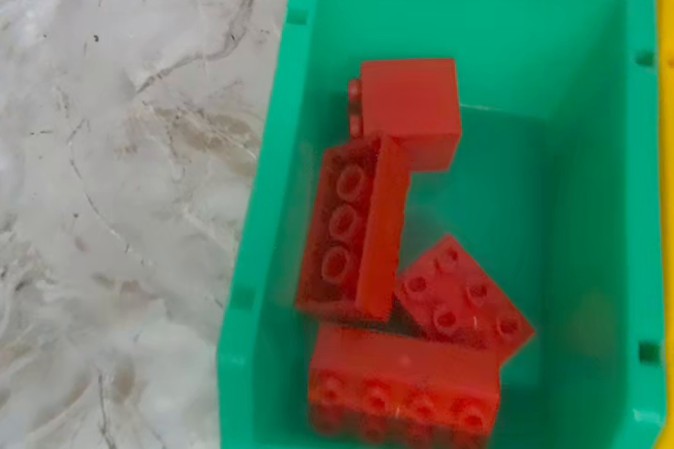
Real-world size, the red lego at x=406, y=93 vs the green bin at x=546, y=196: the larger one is the green bin.
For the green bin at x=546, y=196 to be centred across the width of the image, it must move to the left.
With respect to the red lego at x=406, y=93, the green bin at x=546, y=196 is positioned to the right in the frame.
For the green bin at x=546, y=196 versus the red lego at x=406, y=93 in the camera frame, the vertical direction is down.
